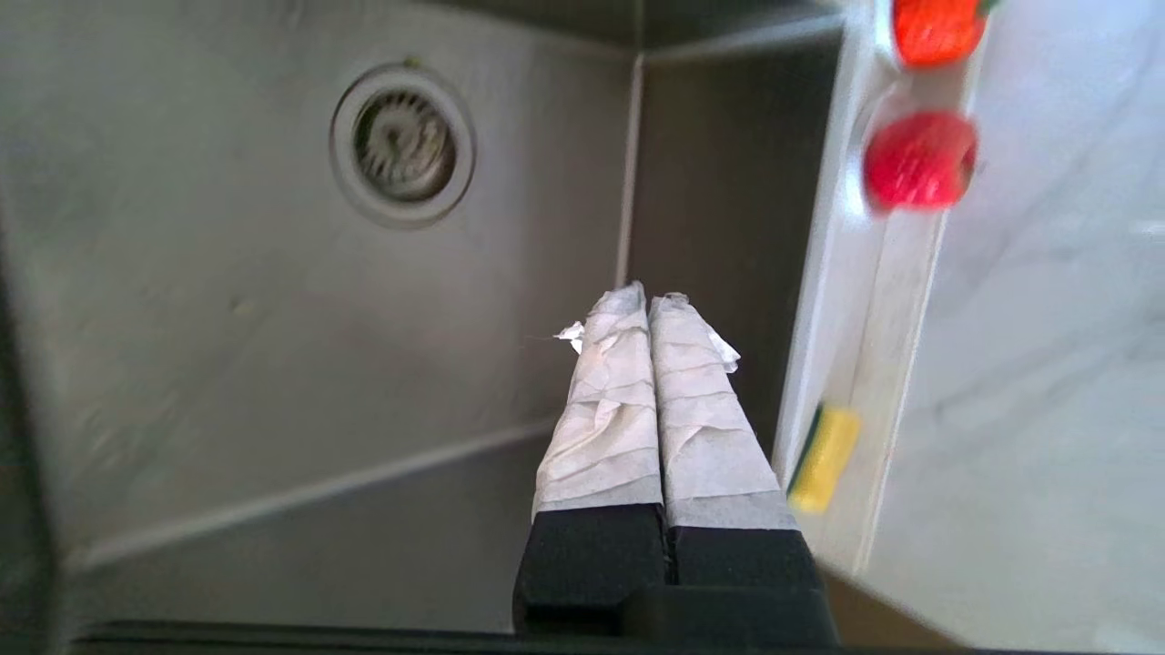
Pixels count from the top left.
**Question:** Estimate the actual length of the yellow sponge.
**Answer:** From one end to the other, the yellow sponge is roughly 10.8 centimetres.

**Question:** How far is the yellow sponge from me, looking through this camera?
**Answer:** Relative to the camera, the yellow sponge sits at a depth of 54.6 centimetres.

